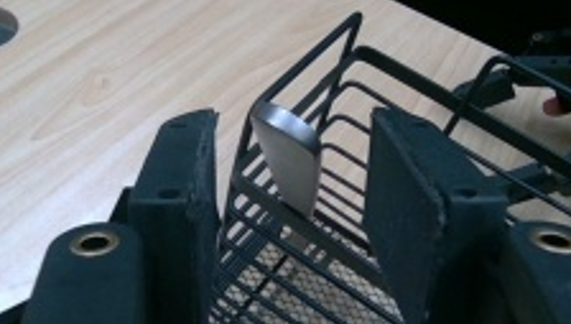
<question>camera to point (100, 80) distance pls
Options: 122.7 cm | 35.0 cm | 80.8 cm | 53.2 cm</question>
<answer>35.0 cm</answer>
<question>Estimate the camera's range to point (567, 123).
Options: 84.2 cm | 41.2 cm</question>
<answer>41.2 cm</answer>
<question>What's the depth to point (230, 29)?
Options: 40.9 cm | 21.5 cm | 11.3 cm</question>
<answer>40.9 cm</answer>
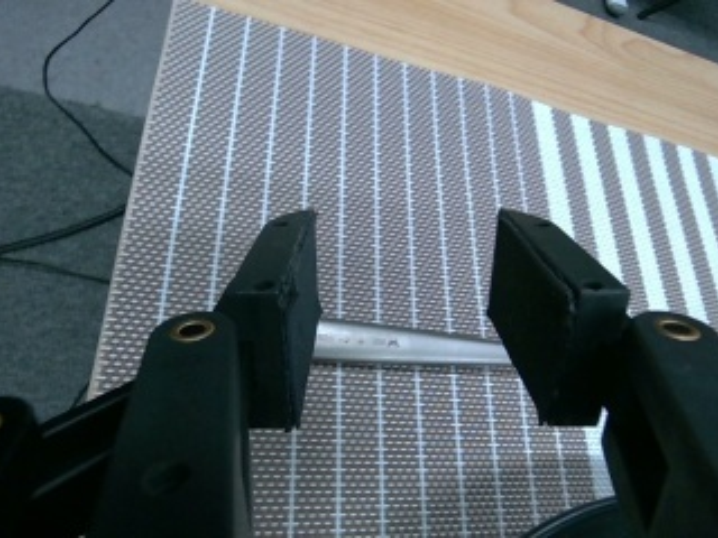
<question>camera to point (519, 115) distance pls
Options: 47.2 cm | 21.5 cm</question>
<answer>21.5 cm</answer>
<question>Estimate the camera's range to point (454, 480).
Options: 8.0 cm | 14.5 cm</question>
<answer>14.5 cm</answer>
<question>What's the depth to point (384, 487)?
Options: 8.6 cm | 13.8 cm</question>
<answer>13.8 cm</answer>
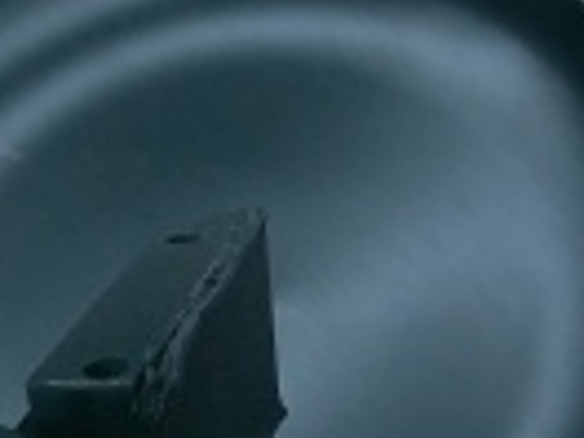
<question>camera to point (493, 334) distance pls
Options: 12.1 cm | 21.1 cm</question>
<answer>21.1 cm</answer>
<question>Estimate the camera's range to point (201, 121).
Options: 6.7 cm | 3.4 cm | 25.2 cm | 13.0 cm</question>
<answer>25.2 cm</answer>
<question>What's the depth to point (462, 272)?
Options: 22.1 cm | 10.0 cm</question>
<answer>22.1 cm</answer>
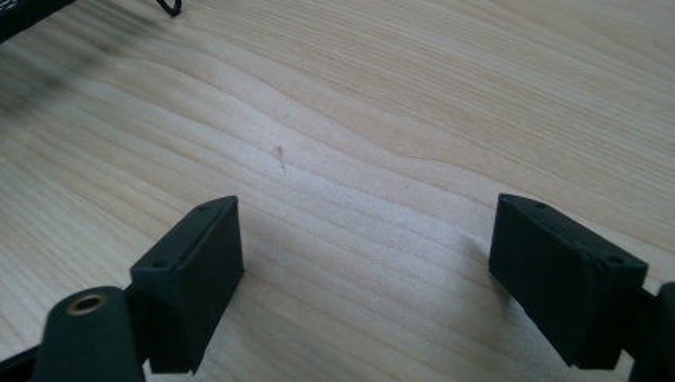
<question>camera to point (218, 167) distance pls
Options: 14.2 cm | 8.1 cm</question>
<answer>14.2 cm</answer>
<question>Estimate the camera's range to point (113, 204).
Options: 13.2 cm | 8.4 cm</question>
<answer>13.2 cm</answer>
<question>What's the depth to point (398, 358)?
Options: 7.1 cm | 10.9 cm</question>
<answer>10.9 cm</answer>
